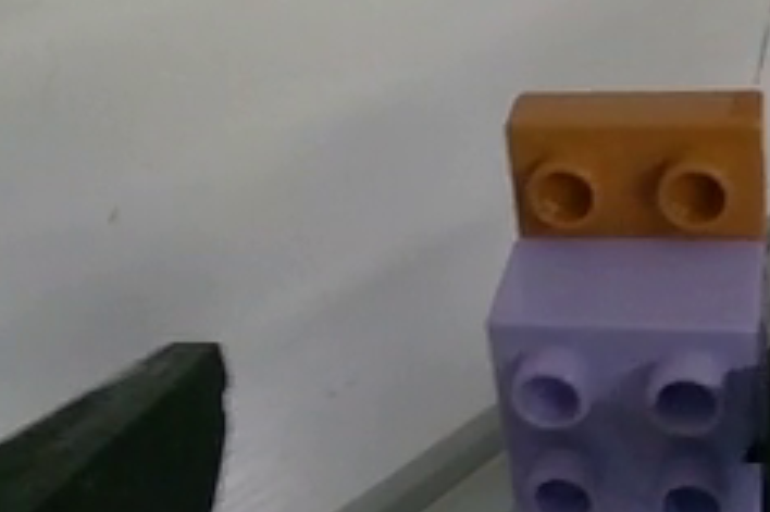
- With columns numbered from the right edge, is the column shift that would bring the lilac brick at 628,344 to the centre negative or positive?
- positive
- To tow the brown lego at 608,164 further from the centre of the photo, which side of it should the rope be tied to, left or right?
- right
